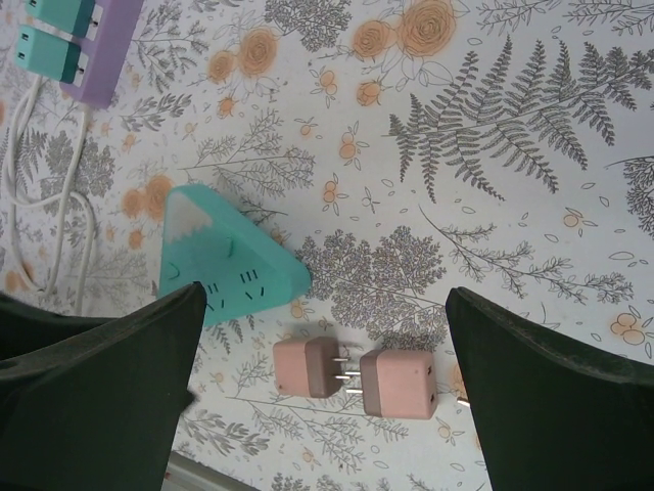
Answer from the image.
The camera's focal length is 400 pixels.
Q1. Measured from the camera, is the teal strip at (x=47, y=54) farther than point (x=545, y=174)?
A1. yes

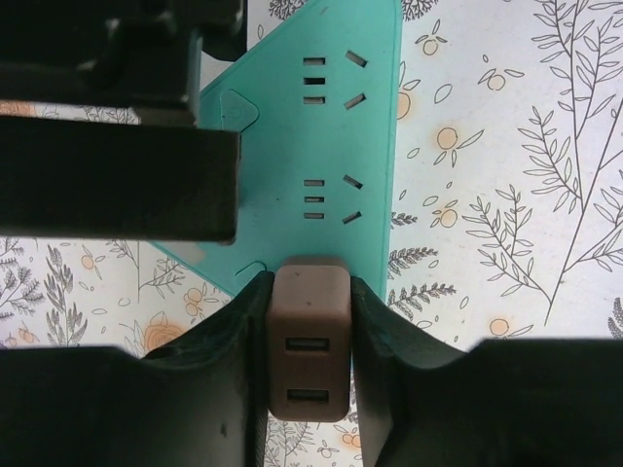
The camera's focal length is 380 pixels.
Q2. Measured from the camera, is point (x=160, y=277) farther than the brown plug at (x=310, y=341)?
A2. yes

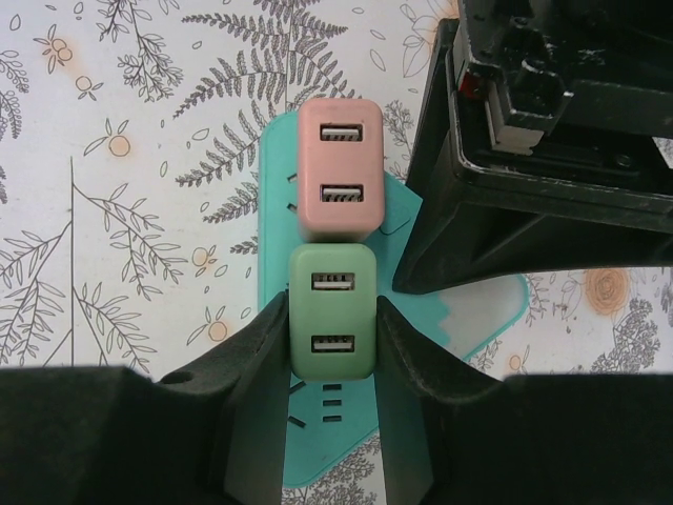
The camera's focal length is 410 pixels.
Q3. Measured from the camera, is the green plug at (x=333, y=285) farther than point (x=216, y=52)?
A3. no

